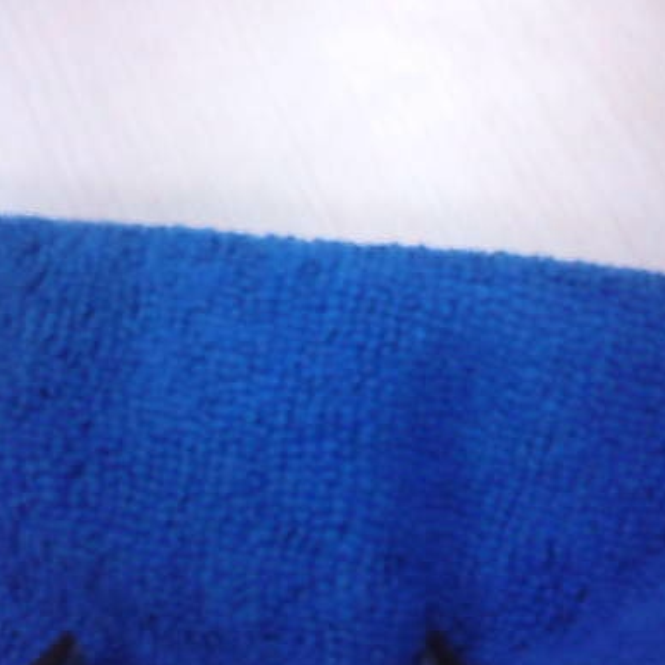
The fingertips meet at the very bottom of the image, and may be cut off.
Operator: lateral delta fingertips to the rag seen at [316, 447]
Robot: Right: 7 millimeters
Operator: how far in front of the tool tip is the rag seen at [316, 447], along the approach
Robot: Around 17 millimeters
